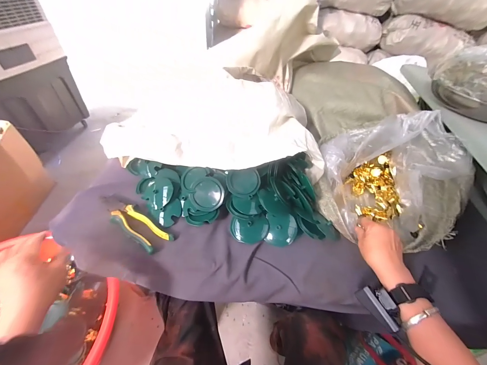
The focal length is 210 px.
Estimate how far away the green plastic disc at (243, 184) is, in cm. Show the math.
Edge pixels: (226, 182), (261, 182)
Actual size across the view ~ 7.9 cm
Size in pixels = 261 - 226 = 35 px
Distance from the camera = focal length * actual size / size in pixels = 210 * 7.9 / 35 = 47.4 cm
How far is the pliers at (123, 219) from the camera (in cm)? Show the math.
Edge pixels: (108, 196), (165, 240)
Actual size across the view ~ 15.8 cm
Size in pixels = sqrt((165 - 108)**2 + (240 - 196)**2) = 72 px
Distance from the camera = focal length * actual size / size in pixels = 210 * 15.8 / 72 = 46.1 cm
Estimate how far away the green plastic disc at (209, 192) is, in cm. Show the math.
Edge pixels: (189, 194), (225, 194)
Actual size across the view ~ 8.0 cm
Size in pixels = 225 - 189 = 36 px
Distance from the camera = focal length * actual size / size in pixels = 210 * 8.0 / 36 = 46.7 cm
